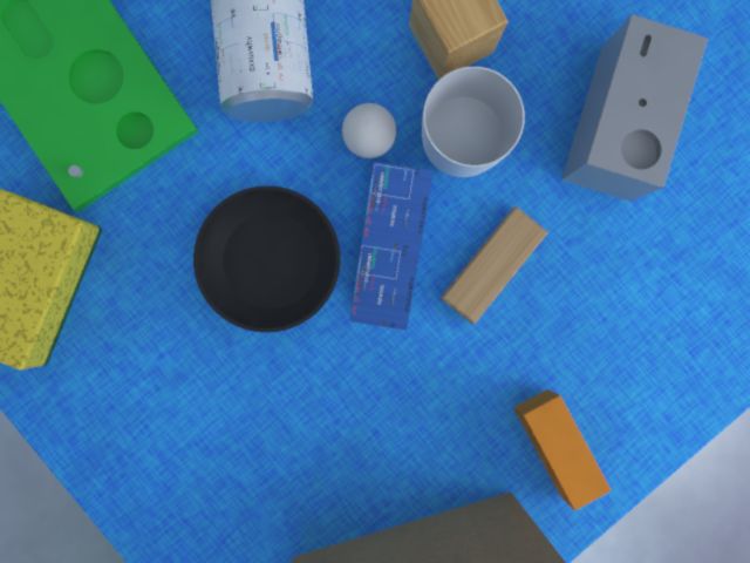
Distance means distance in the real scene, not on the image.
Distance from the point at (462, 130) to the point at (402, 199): 8 cm
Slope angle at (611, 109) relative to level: 1°
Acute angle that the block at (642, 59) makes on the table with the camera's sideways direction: 73°
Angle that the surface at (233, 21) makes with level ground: 26°
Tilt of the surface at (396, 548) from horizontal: 90°
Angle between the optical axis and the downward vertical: 2°
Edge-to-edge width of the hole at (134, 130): 3 cm
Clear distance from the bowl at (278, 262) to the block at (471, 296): 8 cm
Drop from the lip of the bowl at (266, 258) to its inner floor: 2 cm
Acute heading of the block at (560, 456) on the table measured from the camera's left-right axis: 62°
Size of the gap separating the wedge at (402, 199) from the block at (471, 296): 2 cm
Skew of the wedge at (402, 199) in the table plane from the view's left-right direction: 81°
